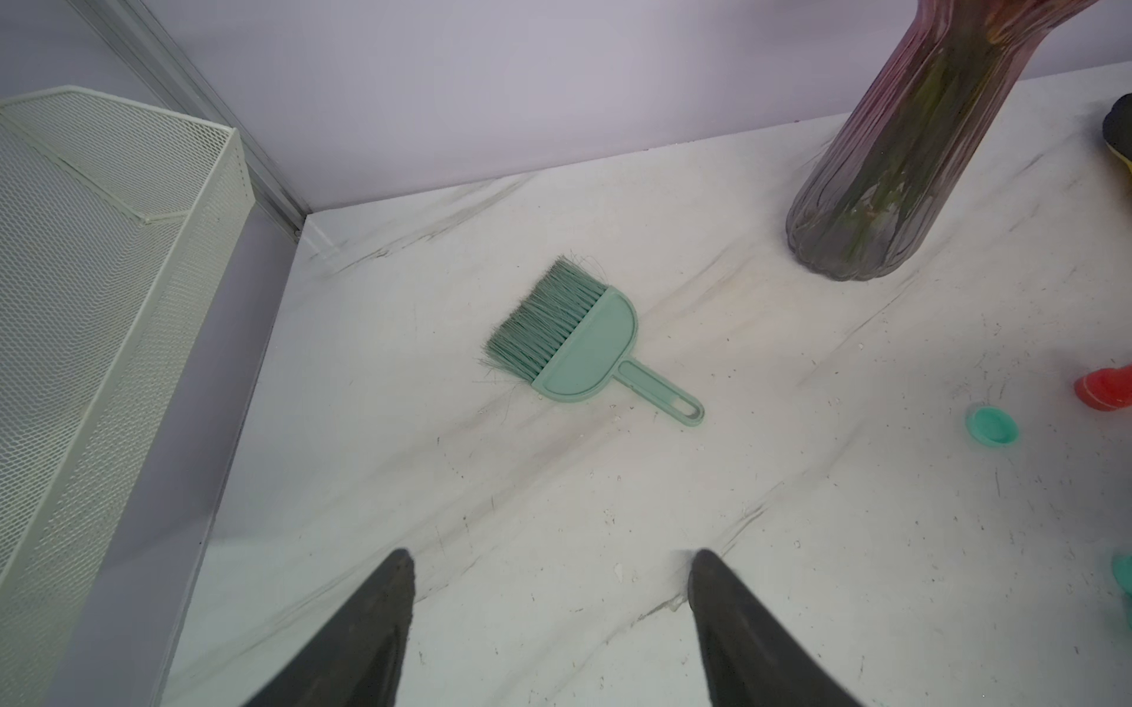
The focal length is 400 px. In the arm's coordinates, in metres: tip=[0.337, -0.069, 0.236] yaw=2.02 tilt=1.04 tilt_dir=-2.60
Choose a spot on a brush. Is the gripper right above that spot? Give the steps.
Brush: at (575, 342)
Spot straight below the gripper: (607, 600)
Offset right in the picture ≈ -0.014 m
Offset up in the picture ≈ 0.190 m
Picture right, in the arm's axes = (cos(yaw), sin(yaw)) = (cos(2.02), sin(2.02)) = (-0.434, 0.901)
Picture up, in the arm's axes = (-sin(yaw), cos(yaw)) = (-0.901, -0.434)
Move = offset right × picture right + offset up × picture up = -0.014 × (-0.434, 0.901) + 0.190 × (-0.901, -0.434) = (-0.165, -0.095) m
Target = tip + move = (0.337, -0.069) + (-0.165, -0.095) = (0.172, -0.164) m
Length of the move = √((-0.165)² + (-0.095)²) = 0.190 m
Lined up (within 0.02 m)? 0.190 ≥ 0.02, so no
